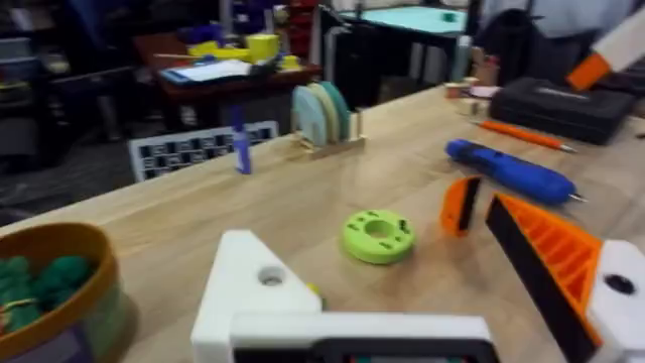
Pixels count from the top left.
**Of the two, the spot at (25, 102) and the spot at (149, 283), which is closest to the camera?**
the spot at (149, 283)

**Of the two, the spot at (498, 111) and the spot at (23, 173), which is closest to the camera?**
the spot at (498, 111)

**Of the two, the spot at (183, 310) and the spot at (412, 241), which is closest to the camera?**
the spot at (183, 310)

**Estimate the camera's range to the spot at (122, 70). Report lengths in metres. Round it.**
~2.85 meters

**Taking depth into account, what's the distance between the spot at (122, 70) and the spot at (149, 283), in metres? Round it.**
~2.95 meters

